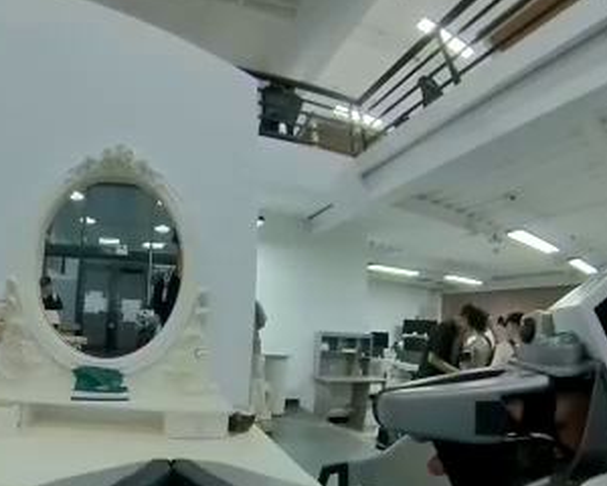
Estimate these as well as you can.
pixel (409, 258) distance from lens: 5.698 m
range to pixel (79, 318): 0.719 m
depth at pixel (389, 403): 0.193 m
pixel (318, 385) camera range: 4.481 m
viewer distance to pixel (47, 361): 0.606 m
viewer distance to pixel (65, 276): 0.726 m
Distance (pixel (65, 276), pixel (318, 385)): 4.391 m
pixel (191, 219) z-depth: 0.930 m
